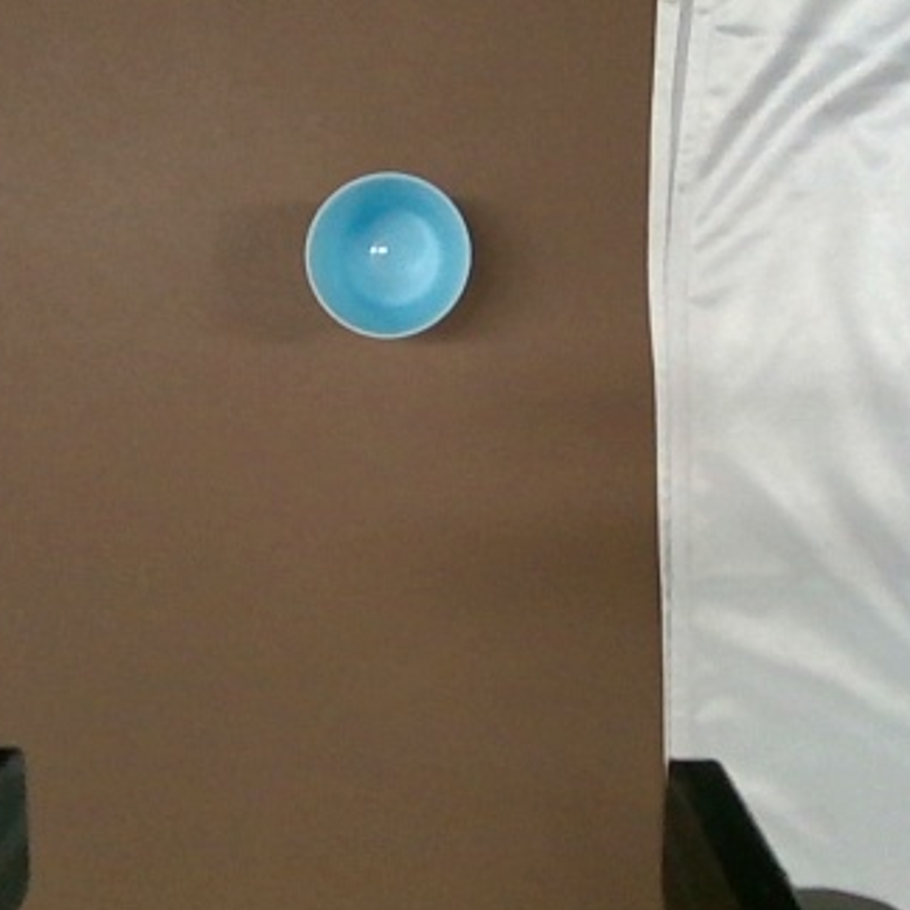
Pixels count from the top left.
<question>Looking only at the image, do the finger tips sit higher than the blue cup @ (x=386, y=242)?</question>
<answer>No.</answer>
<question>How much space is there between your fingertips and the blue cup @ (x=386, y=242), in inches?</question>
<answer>About 17.6 inches.</answer>
